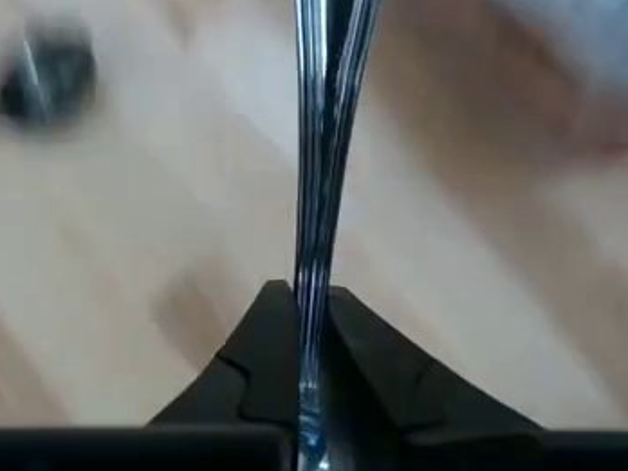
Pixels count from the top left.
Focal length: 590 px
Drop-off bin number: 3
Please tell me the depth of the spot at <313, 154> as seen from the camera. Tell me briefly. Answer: Close to 9.5 centimetres.
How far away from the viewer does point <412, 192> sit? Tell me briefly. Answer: Somewhere near 26.4 centimetres.
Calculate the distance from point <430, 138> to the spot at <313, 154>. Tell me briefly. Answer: Estimated: 18.1 centimetres.
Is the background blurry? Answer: Yes, it's blurry.
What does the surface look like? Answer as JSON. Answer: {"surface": "light wood"}
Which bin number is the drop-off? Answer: Bin 3
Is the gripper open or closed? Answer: The gripper is closed around a shiny metal item.
